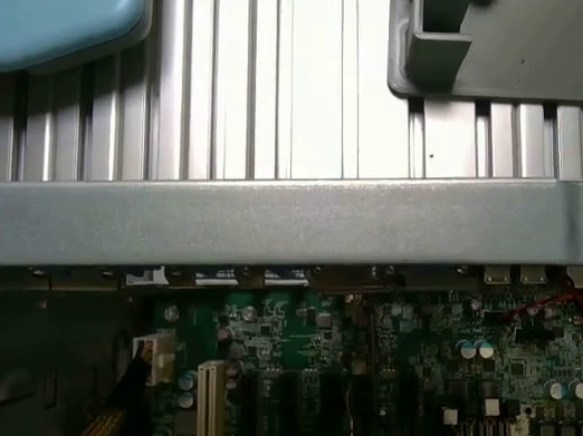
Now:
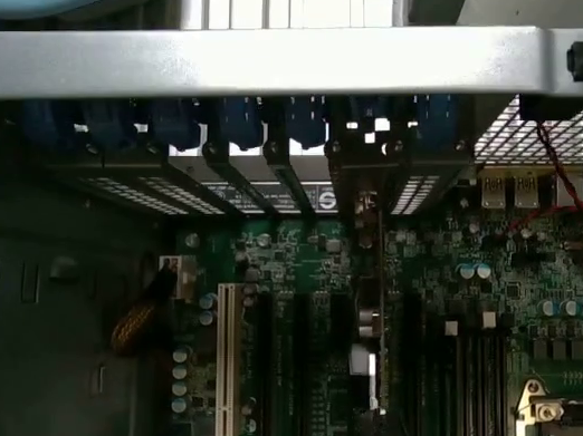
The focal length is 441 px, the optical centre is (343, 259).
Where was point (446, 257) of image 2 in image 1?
[445, 332]
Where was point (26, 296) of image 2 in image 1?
out of view
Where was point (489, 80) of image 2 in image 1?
[503, 248]
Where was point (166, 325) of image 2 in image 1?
[143, 405]
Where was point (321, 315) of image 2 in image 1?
[310, 394]
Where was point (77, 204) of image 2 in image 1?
[32, 308]
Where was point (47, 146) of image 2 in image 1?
out of view
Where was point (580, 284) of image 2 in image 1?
out of view
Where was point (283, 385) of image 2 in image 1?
out of view
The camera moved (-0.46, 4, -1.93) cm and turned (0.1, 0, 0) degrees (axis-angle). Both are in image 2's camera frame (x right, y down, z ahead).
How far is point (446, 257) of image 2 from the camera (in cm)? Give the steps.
Same point in image 1: (445, 332)
Lens distortion: small
Without the rotation = (445, 332) rotated by (-0.1, 0, 0) degrees = (445, 333)
Shift in y = 333 − 257 = 76 px
Pixels from centre = 333 − 259 = 74 px
Depth = (focal length × move down − pixels from centre × move ahead) / shift = (441 × 4 − 74 × (-1.93)) / 76 = (1764 − (-142.82)) / 76 = 1906.82 / 76 = 25.1 cm
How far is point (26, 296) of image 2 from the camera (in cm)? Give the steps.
Same point in image 1: out of view, so can't triangulate
Depth ≈ 14.9 cm
